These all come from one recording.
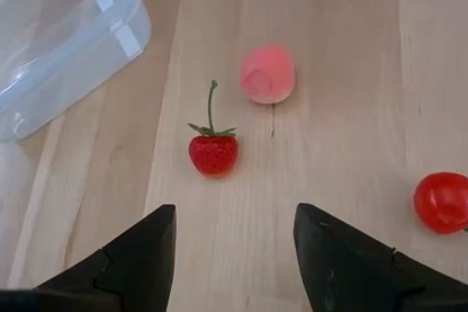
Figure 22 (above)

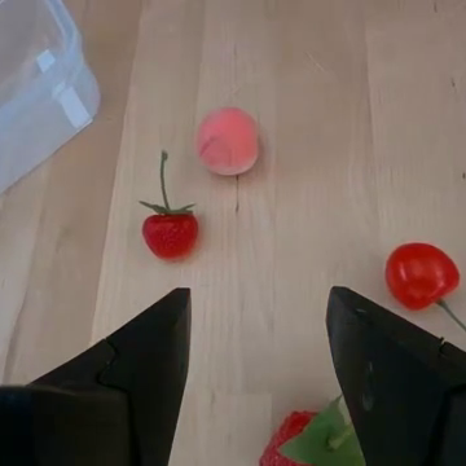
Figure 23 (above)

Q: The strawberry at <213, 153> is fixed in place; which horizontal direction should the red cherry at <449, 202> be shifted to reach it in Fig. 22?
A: Left
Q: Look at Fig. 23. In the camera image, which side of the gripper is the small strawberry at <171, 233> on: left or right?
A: Left
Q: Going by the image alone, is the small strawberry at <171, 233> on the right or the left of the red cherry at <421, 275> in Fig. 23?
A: Left
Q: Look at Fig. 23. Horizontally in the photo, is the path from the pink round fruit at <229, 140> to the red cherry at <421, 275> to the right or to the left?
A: Right
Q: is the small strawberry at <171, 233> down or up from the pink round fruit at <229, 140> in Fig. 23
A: Down
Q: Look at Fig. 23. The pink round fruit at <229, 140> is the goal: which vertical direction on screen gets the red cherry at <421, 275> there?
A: Up
